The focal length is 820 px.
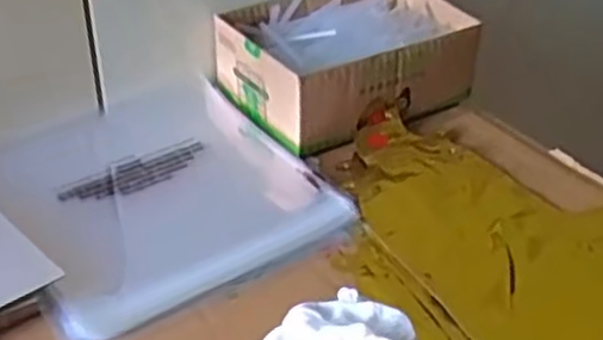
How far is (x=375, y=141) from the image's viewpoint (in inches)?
24.77

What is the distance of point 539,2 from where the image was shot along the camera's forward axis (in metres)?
1.554

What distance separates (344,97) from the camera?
24.48 inches

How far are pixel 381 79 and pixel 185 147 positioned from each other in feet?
0.528

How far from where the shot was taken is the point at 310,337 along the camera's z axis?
0.460 metres

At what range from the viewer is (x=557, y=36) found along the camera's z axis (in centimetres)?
155.4

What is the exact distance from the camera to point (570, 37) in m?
1.527

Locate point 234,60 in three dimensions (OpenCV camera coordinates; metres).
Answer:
(-0.054, -0.088, 0.672)

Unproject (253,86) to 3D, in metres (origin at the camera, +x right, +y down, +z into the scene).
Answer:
(-0.038, -0.066, 0.658)

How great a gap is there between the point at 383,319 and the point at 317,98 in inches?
7.61

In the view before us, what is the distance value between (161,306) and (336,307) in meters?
0.109

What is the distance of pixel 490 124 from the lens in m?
0.680

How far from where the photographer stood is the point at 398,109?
66.9 cm

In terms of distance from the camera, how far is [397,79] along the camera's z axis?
0.649 metres

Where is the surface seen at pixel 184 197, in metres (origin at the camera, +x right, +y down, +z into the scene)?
(-0.105, 0.025, 0.736)
